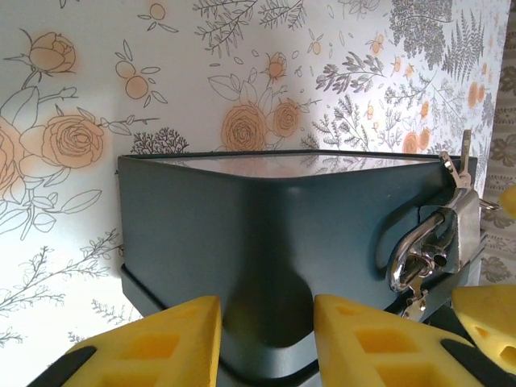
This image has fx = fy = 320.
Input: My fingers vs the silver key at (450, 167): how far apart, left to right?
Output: I'd say 8.7 cm to the right.
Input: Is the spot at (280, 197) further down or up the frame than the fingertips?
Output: The spot at (280, 197) is further up in the frame.
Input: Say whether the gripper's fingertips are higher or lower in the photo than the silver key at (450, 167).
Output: The gripper's fingertips are lower in the photo.
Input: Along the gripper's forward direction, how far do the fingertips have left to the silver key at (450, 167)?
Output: 6.7 cm in the pointing direction.
